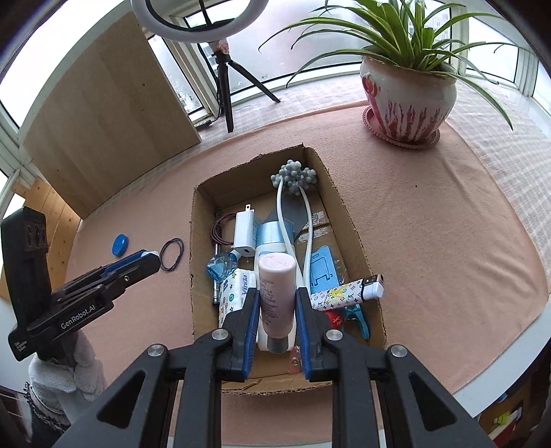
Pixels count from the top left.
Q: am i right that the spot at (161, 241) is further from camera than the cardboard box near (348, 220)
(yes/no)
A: Yes.
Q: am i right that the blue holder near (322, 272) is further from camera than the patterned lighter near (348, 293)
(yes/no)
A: Yes.
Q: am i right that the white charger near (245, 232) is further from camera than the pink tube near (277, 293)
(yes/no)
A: Yes.
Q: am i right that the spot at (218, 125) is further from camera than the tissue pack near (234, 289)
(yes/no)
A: Yes.
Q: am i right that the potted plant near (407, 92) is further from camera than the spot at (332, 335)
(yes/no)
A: Yes.
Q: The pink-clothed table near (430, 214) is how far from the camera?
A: 23cm.
